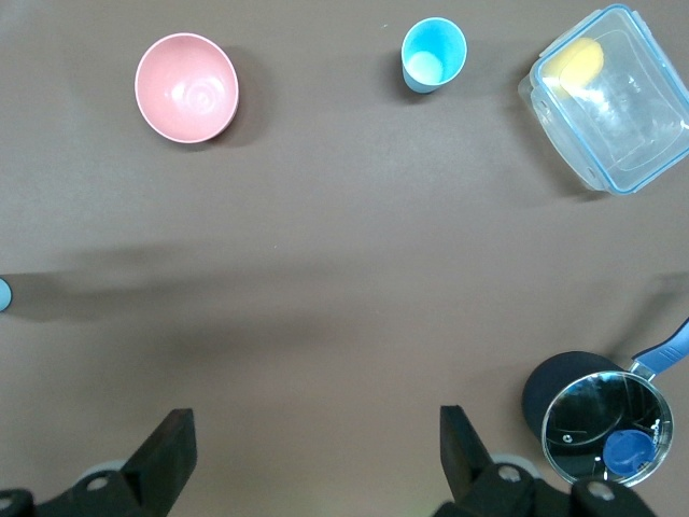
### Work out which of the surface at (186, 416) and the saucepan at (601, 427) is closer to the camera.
the surface at (186, 416)

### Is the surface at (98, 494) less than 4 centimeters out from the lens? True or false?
false

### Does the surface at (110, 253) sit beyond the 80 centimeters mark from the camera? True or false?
false

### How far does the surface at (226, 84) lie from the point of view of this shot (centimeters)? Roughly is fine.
56 centimeters

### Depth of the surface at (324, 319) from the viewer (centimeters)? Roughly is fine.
62 centimeters

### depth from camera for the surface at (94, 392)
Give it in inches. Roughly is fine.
26 inches

